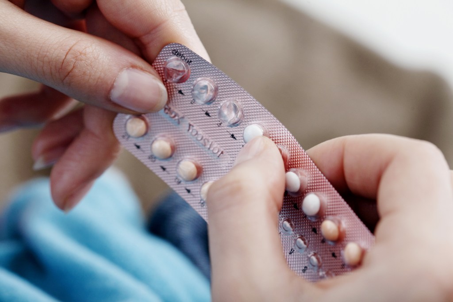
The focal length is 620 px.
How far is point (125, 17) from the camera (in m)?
0.181
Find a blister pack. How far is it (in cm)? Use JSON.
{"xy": [216, 147], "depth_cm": 17.4}
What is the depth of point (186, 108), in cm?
17.7
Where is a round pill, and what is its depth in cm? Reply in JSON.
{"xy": [296, 181], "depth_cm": 15.8}
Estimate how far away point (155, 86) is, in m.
0.173
